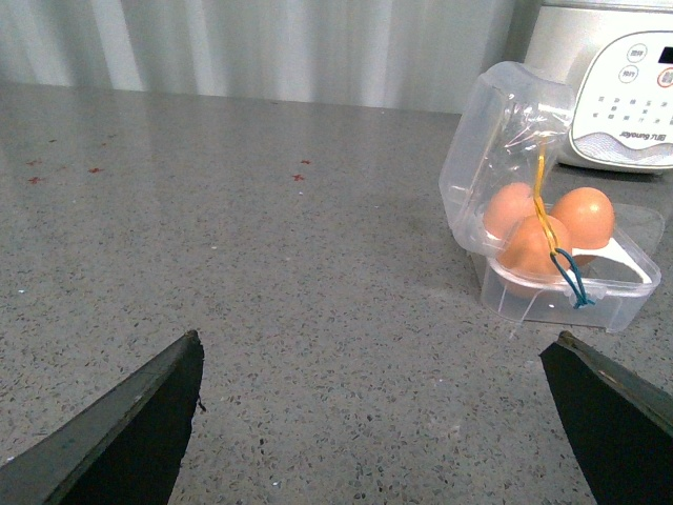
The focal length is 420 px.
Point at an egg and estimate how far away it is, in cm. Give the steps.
Position in the image: (510, 204)
Edge pixels: (485, 227), (531, 190)
Span in the image = √((531 - 485)² + (227 - 190)²) = 59 px
Physical span ≈ 3.3 cm
Distance = focal length × physical span / span in the image = 420 × 3.3 / 59 = 23.5 cm
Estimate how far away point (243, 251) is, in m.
0.313
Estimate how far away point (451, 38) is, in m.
0.662
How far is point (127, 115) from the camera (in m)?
0.614
